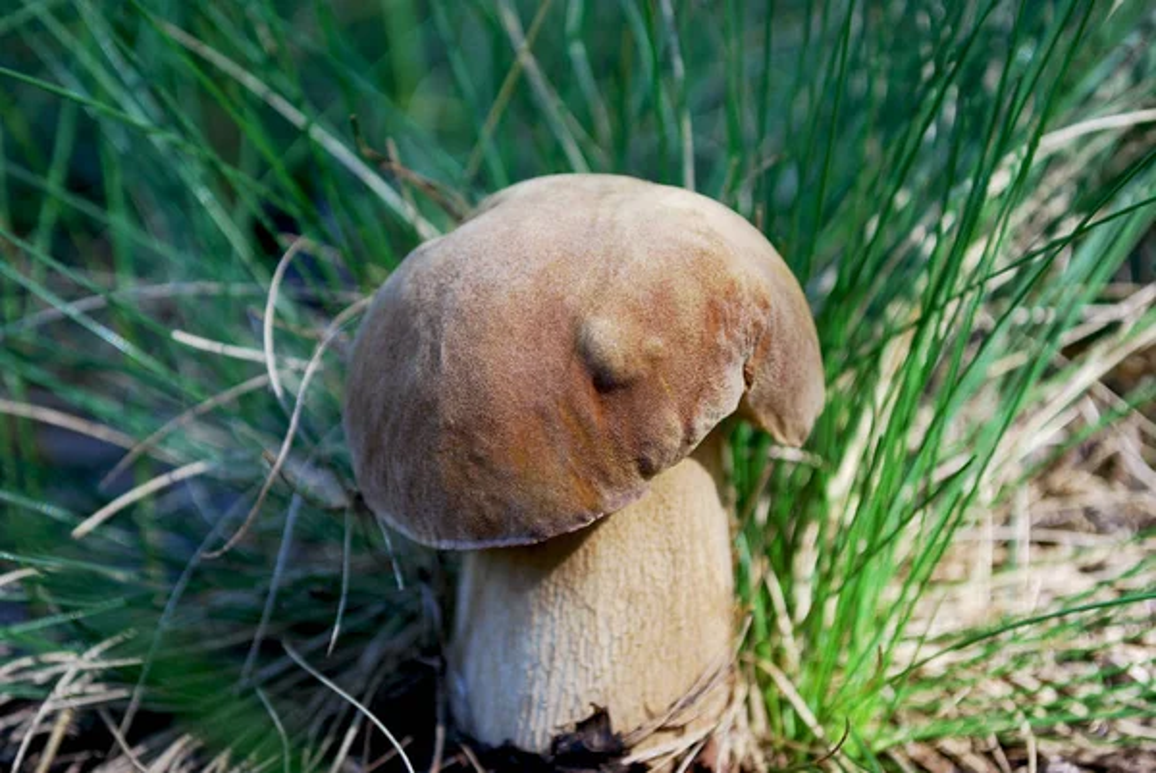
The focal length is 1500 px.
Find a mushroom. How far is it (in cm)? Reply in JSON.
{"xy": [582, 442], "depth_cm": 23.8}
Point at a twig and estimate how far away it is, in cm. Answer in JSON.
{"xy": [291, 425], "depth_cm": 28.9}
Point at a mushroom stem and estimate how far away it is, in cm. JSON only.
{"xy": [602, 619], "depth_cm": 26.7}
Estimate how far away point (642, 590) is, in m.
0.267
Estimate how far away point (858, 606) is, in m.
0.279
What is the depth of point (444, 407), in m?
0.241
